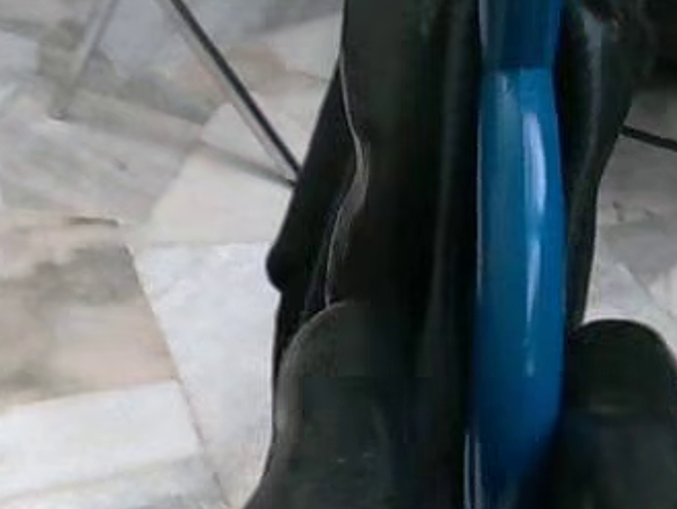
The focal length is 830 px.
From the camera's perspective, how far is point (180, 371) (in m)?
0.987

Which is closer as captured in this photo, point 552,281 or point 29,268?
point 552,281

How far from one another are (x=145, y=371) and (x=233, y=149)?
412 mm

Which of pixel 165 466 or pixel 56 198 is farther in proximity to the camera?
pixel 56 198

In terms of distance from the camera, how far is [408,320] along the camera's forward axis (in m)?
0.095

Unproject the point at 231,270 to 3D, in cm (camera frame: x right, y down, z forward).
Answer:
(-13.6, 2.4, 109.9)

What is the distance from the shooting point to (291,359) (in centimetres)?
9.1

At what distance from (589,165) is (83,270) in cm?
105.8

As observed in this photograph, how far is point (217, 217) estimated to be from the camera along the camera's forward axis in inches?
45.87

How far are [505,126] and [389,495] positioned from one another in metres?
0.036

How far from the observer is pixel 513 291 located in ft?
0.253

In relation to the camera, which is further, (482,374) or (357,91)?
(357,91)

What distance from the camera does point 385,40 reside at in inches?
3.97

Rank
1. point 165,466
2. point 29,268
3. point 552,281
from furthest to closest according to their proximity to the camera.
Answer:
point 29,268 > point 165,466 > point 552,281

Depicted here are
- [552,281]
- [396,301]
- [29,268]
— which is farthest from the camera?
[29,268]

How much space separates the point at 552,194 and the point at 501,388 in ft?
0.063

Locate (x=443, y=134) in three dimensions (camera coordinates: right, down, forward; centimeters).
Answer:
(1.2, -1.3, 9.4)

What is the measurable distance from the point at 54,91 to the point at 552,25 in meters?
1.361

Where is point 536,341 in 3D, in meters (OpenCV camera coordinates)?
(0.019, 0.008, 0.076)

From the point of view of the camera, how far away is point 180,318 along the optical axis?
1.042 metres

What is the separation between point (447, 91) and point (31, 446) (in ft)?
3.022

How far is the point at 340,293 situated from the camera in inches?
4.18

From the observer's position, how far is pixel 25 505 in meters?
0.867
